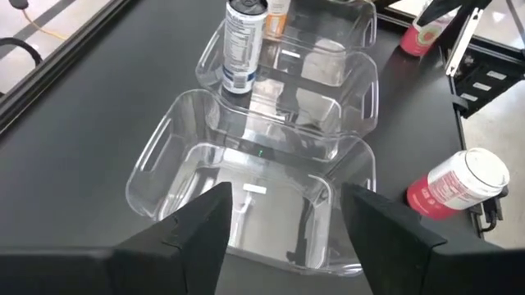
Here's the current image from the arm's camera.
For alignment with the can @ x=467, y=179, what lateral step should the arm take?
Right by 0.235m
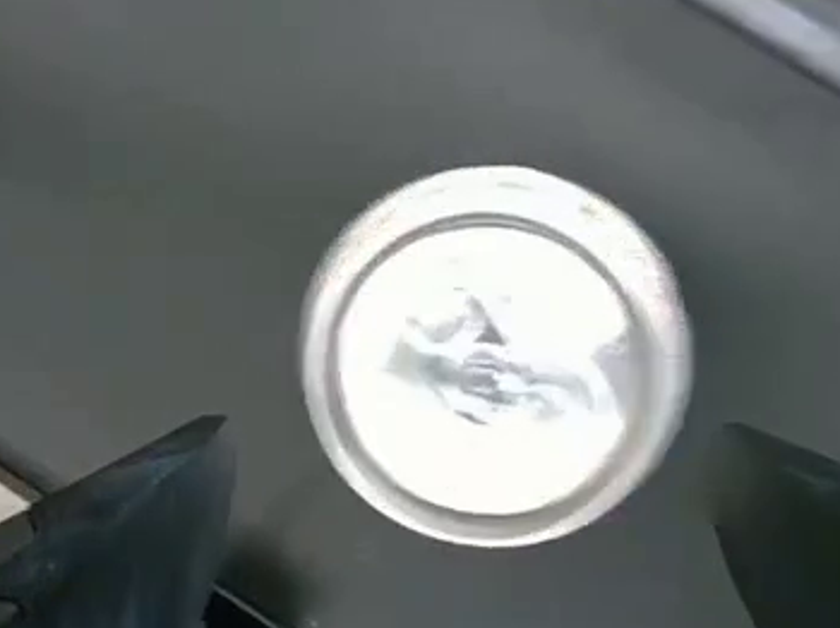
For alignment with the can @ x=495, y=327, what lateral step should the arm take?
Right by 0.006m
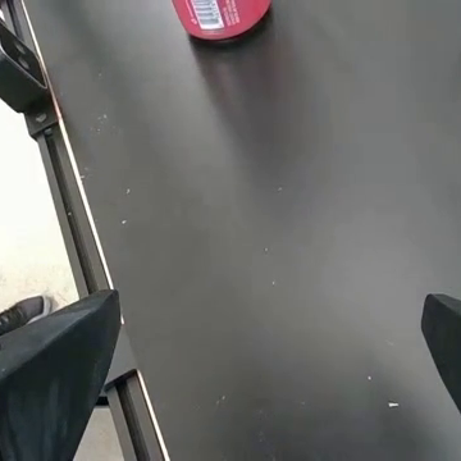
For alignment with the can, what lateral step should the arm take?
Left by 0.028m
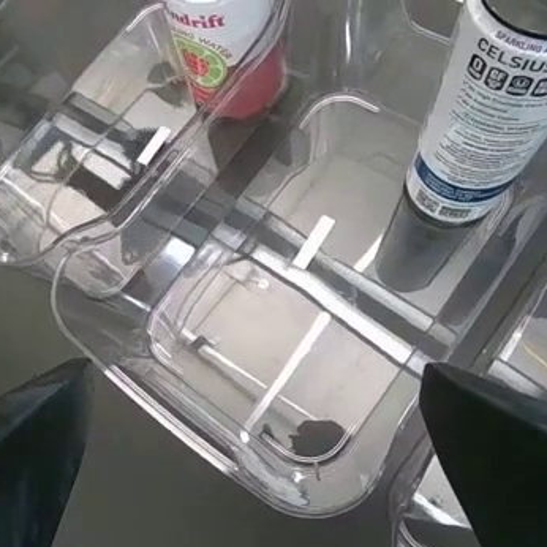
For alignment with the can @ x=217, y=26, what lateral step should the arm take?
Left by 0.007m
